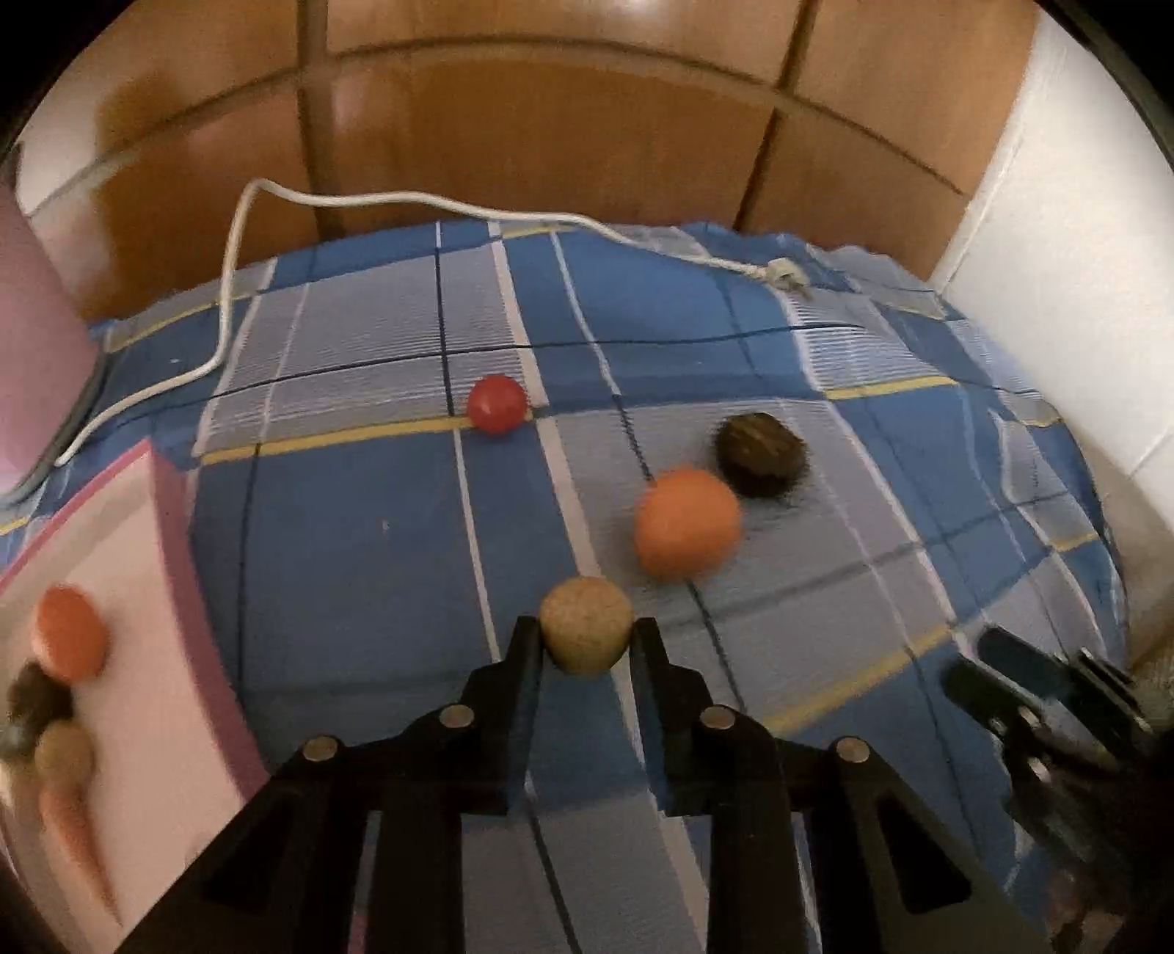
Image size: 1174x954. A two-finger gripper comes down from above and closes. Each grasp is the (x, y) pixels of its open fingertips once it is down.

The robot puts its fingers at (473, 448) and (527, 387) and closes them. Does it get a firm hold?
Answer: Yes

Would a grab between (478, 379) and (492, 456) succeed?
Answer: Yes

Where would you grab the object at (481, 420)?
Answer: [[443, 415], [551, 412]]

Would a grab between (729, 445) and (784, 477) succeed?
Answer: No

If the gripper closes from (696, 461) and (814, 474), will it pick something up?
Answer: Yes

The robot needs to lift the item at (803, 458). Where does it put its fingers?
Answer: [[685, 425], [823, 497]]

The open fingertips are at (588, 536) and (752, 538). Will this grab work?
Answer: Yes

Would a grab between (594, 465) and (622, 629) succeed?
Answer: No

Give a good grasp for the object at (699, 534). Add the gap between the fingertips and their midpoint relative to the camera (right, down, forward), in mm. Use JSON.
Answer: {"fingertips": [[613, 498], [742, 585]], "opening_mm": 58, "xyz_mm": [35, 11, 162]}

